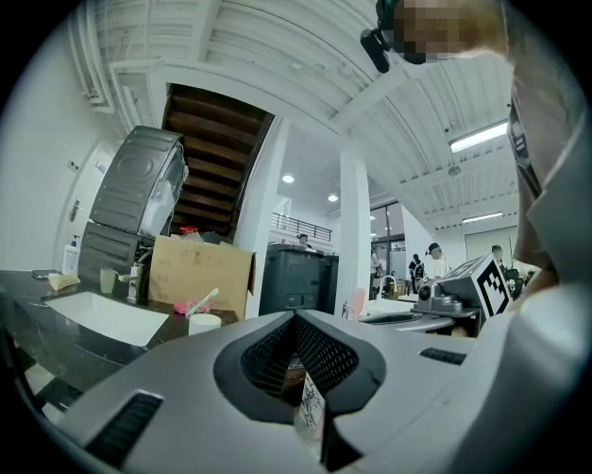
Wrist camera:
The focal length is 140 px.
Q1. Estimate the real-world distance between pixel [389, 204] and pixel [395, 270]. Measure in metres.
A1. Estimated: 2.79 metres.

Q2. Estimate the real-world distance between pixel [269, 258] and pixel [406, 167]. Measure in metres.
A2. Estimated: 2.59 metres.

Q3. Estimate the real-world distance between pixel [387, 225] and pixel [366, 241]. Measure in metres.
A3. Estimated: 5.24 metres.

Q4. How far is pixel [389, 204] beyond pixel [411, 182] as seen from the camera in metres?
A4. Approximately 3.23 metres.

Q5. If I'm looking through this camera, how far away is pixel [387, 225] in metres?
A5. About 5.40 metres from the camera.

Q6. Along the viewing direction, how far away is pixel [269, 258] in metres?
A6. 1.27 metres or so.

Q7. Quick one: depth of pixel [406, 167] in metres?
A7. The camera is 1.91 metres from pixel [406, 167].

